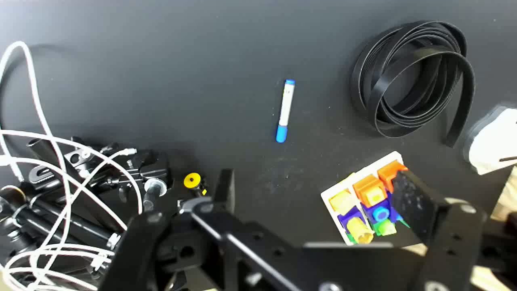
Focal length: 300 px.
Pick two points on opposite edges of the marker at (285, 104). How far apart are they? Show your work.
Real size: about 13.1 cm
Opposite edges: (280, 142), (290, 79)
Apparent size = sqrt((290 - 280)^2 + (142 - 79)^2) = 64 px
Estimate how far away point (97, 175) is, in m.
0.50
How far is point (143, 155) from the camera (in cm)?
54.3
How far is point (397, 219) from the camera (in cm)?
73.4
